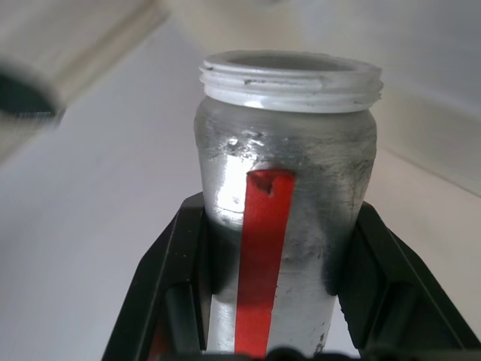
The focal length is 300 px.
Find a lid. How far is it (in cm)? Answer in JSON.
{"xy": [273, 80], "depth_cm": 5.6}
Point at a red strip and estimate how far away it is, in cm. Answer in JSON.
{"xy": [269, 189], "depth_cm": 6.1}
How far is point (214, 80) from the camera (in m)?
0.064
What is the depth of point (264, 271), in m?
0.070
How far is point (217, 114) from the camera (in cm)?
6.4
